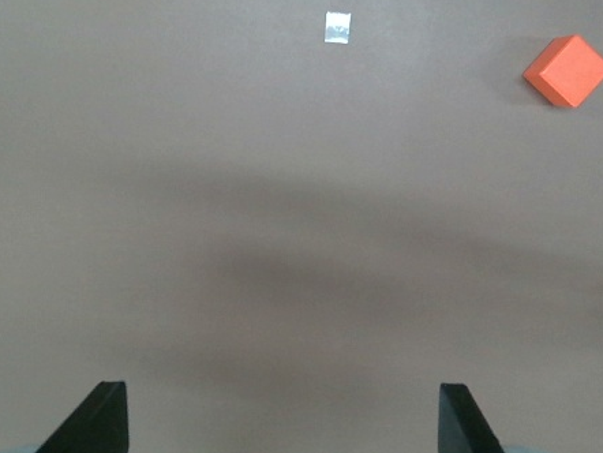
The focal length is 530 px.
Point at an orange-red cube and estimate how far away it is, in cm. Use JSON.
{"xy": [566, 72], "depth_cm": 49.9}
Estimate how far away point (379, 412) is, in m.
0.62
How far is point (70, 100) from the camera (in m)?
0.56
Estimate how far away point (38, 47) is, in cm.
55.1
